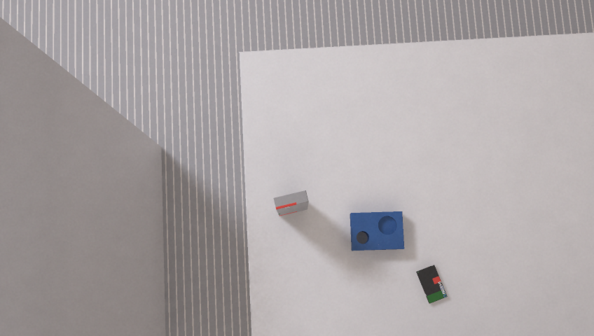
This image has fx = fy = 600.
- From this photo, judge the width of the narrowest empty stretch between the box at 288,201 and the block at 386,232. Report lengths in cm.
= 6.6
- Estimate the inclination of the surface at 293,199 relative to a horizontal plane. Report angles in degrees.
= 0
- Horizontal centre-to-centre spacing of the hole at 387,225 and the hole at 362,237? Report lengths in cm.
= 4.2
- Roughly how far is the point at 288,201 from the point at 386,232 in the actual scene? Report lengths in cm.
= 19.1
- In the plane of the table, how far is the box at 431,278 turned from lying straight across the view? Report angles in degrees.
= 69
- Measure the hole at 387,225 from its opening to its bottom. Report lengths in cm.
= 0.8
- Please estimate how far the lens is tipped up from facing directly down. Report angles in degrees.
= 9
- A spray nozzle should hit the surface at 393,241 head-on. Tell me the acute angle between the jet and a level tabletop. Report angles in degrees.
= 90
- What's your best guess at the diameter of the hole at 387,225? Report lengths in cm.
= 2.8
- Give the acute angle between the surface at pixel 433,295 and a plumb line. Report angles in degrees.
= 90
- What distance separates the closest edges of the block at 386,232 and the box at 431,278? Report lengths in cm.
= 4.0
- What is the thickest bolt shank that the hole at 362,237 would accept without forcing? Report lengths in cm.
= 1.9
